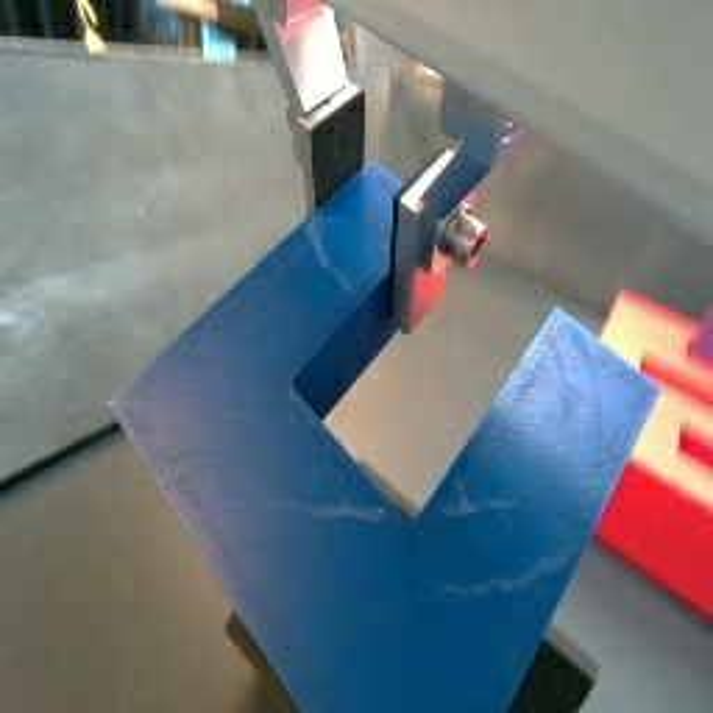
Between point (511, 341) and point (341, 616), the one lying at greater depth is point (511, 341).
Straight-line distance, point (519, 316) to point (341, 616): 452 mm.
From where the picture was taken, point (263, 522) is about 103 mm away.
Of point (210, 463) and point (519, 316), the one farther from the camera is point (519, 316).
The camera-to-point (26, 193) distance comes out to 273 mm.
